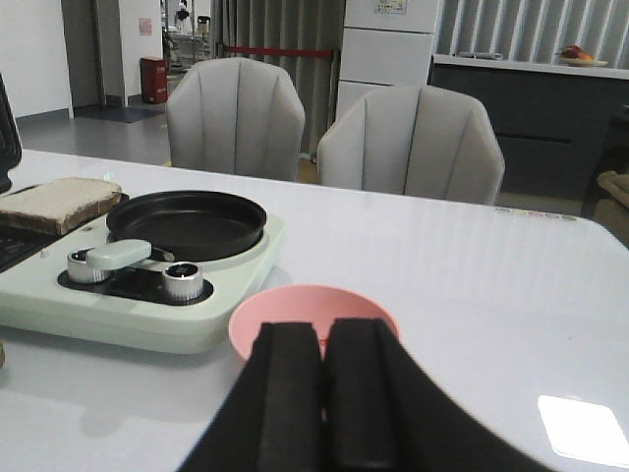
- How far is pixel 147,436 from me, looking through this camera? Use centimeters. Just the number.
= 33.8
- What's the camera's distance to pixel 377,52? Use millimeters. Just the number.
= 3066
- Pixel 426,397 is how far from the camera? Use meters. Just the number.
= 0.080
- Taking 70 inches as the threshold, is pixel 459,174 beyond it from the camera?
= no
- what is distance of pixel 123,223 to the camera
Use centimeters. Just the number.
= 51.4
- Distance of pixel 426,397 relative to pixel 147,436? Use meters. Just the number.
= 0.313
